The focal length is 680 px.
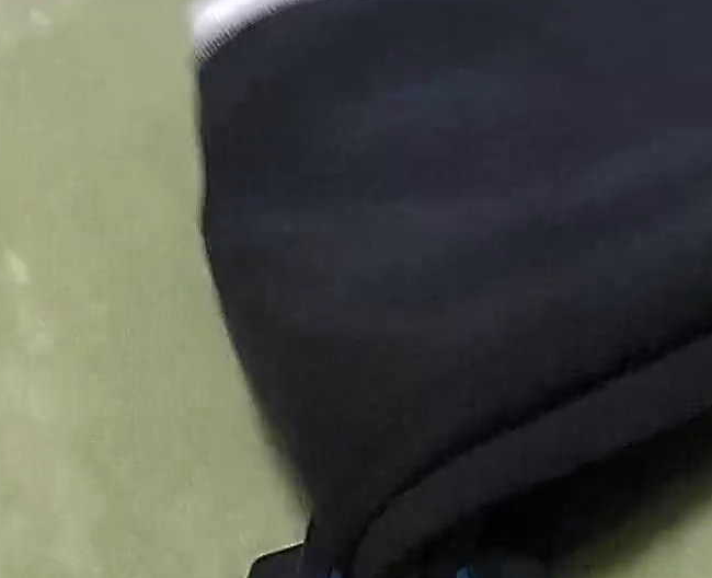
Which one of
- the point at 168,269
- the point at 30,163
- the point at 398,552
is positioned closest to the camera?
the point at 398,552

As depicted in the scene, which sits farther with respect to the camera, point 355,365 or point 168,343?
point 168,343

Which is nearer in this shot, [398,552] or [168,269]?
[398,552]

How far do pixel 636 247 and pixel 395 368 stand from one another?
0.184 feet

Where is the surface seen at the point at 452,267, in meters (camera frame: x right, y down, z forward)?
(0.021, -0.005, 0.146)

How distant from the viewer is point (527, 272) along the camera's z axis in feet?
0.45

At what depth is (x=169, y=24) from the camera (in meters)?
0.40

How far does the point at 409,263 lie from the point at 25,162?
25.4 cm

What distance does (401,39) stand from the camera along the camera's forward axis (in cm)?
22.3

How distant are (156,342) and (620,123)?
151 mm

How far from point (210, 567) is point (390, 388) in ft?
0.22

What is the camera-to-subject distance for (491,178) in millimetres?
167

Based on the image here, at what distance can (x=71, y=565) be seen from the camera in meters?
0.15

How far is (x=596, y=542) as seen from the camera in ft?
0.44

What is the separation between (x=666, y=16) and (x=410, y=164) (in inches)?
4.52

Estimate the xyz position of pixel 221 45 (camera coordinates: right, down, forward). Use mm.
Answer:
(-54, -98, 256)

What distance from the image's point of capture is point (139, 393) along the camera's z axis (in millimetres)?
189

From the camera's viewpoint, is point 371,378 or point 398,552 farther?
point 371,378

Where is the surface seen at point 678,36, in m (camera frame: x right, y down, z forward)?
(0.106, -0.086, 0.196)

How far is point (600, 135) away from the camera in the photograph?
17.0cm

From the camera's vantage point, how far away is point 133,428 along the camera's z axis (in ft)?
0.59

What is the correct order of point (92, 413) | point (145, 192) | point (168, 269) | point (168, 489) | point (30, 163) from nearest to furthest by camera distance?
1. point (168, 489)
2. point (92, 413)
3. point (168, 269)
4. point (145, 192)
5. point (30, 163)
